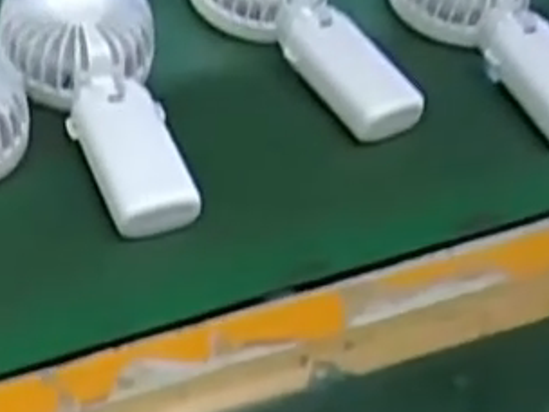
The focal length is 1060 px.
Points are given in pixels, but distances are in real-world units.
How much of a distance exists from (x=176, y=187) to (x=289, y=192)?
8.3 centimetres

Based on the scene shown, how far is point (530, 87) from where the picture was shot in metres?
0.649

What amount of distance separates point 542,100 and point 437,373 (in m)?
0.213

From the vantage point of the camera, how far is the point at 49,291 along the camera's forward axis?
564 millimetres

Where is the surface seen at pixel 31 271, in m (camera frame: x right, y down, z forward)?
(-0.131, 0.035, 0.565)

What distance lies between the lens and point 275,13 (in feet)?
2.150

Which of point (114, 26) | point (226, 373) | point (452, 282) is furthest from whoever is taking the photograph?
point (114, 26)

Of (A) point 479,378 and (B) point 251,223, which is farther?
(B) point 251,223

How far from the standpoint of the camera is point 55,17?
58.6 cm

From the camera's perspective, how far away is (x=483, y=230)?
23.36 inches

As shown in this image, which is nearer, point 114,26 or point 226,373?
point 226,373

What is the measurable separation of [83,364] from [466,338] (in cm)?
18.4

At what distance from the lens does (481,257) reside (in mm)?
564

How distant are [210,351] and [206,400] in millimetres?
30

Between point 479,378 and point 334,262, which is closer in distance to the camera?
point 479,378

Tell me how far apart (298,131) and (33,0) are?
0.169 m

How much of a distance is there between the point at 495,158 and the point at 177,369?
25.0 centimetres

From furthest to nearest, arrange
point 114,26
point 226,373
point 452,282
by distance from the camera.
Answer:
point 114,26 → point 452,282 → point 226,373

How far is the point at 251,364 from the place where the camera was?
19.24 inches

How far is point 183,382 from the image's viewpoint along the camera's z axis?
47.6 cm

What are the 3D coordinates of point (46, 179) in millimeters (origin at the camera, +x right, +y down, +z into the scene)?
(-123, -14, 567)

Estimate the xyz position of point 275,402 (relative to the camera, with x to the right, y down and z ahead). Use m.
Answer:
(0.000, 0.088, 0.474)

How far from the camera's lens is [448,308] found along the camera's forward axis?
20.88 inches
